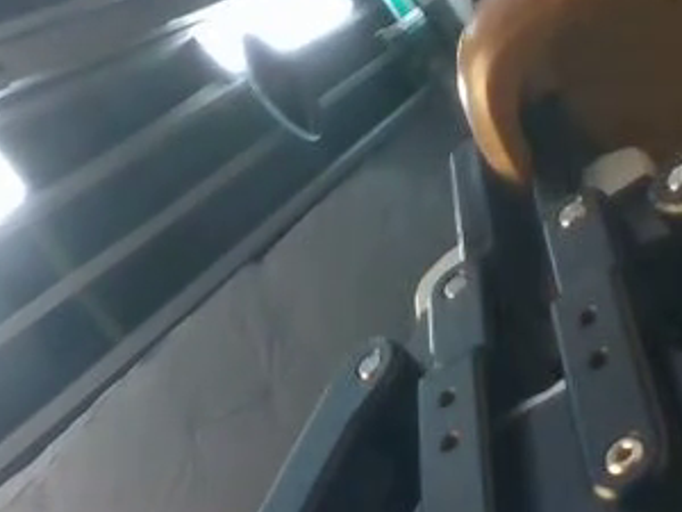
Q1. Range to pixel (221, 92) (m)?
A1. 3.16 m

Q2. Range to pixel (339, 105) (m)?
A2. 3.55 m

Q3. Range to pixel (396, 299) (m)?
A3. 3.21 m

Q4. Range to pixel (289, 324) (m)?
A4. 2.82 m

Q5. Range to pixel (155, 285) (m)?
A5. 2.65 m

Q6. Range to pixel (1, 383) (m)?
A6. 2.24 m

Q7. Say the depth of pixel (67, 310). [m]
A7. 2.45 m

